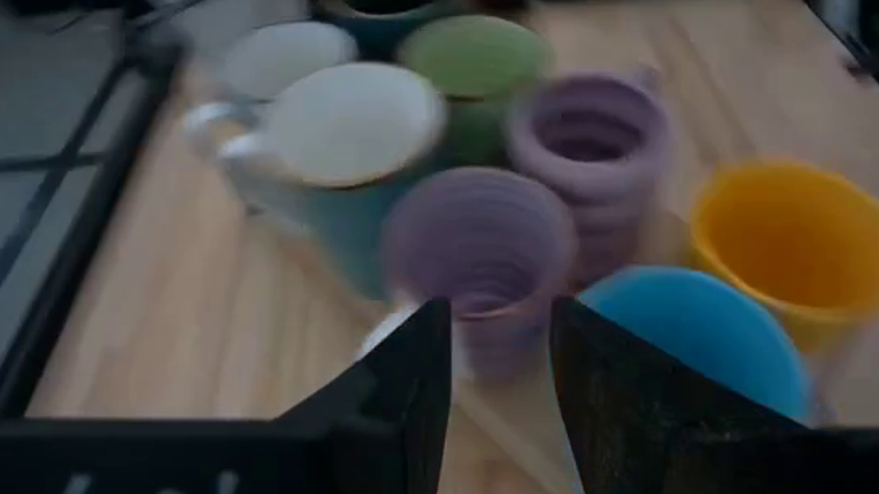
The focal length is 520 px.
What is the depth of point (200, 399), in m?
0.34
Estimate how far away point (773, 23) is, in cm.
57.6
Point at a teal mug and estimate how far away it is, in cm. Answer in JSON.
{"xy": [334, 150], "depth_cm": 25.1}
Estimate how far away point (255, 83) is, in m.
0.32
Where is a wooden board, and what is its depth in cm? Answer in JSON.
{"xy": [216, 325], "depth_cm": 37.5}
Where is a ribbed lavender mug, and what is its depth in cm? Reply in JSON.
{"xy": [589, 129], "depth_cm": 30.7}
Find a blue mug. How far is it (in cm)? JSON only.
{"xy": [692, 317], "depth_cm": 23.1}
